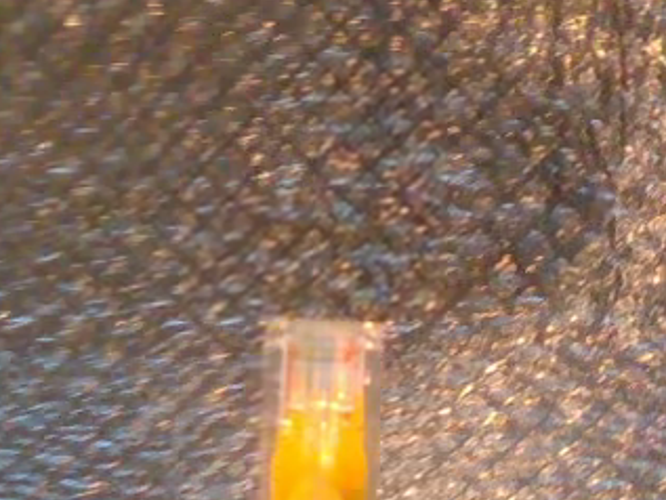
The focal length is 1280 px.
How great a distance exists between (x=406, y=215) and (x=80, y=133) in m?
0.08

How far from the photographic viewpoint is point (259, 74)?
0.29m

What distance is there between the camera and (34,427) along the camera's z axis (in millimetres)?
310

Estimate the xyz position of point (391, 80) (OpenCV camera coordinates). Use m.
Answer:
(0.013, -0.038, 0.289)

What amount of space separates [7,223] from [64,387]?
0.136 ft

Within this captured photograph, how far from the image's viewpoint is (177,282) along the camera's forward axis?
0.30m

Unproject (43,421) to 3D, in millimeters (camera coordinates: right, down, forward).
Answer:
(-70, 42, 309)

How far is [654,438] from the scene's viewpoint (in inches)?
12.02

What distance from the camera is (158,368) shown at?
12.01 inches

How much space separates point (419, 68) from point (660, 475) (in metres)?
0.11

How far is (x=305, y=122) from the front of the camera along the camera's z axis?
0.955 ft

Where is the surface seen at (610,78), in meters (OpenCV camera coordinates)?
(0.062, -0.038, 0.288)

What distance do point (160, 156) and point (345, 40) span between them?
0.163ft

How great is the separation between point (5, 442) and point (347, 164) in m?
0.11

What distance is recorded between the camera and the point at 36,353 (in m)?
0.31

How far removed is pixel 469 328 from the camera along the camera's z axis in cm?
30.1

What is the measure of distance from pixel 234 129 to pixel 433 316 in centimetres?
6.4

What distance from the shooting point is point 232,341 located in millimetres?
303
